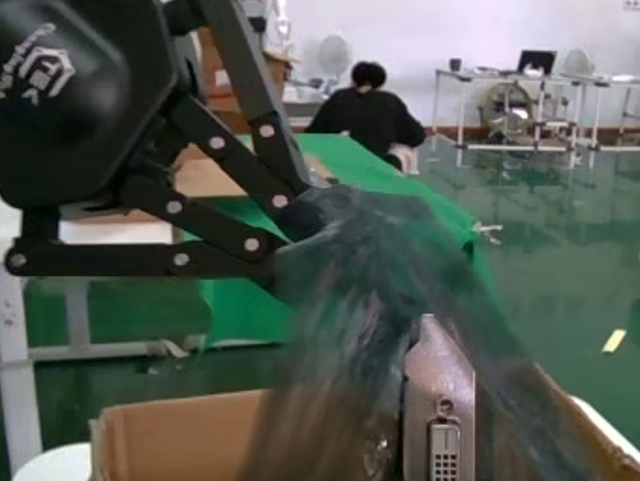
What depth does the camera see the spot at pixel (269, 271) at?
0.23m
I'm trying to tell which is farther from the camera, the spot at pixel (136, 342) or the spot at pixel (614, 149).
The spot at pixel (614, 149)
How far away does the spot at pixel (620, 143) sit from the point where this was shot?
5.71m
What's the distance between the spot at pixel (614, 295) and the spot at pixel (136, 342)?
1.93m
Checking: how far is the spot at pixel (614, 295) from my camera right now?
3.03m
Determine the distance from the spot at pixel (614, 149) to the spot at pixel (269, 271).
5.88m
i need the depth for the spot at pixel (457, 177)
4.98m
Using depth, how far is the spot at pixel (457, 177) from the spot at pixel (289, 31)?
1.70m
